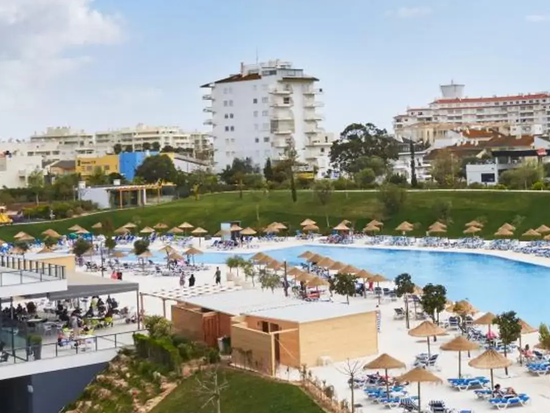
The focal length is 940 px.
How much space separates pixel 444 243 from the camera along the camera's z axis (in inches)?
2669

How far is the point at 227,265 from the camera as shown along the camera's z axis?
60.1 metres

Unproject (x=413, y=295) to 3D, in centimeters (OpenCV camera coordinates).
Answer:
(672, 429, 4558)

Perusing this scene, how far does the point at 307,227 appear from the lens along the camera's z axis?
7708 centimetres

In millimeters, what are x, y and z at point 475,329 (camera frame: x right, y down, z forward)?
(7861, 4827, 36616)

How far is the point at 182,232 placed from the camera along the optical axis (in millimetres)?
80865

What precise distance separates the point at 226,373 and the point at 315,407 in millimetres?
6211

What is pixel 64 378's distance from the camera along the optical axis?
34545 mm

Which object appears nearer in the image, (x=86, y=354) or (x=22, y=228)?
(x=86, y=354)

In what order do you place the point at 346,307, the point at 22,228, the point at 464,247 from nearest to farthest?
1. the point at 346,307
2. the point at 464,247
3. the point at 22,228

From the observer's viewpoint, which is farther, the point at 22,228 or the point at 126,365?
the point at 22,228

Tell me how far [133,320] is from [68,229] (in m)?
41.8

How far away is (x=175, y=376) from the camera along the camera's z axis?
112 feet

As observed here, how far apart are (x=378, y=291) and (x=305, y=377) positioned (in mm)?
18239

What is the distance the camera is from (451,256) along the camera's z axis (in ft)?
207

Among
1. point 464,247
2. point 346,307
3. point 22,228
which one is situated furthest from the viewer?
point 22,228

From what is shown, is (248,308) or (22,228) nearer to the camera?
(248,308)

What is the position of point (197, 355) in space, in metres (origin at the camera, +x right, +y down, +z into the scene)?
(-2.56, 5.18, 35.09)

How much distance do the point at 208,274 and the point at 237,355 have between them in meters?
24.5

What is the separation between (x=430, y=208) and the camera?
78644 mm

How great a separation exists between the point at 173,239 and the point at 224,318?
42028 millimetres

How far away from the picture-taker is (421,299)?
39070mm

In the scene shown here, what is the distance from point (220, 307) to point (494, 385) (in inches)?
487
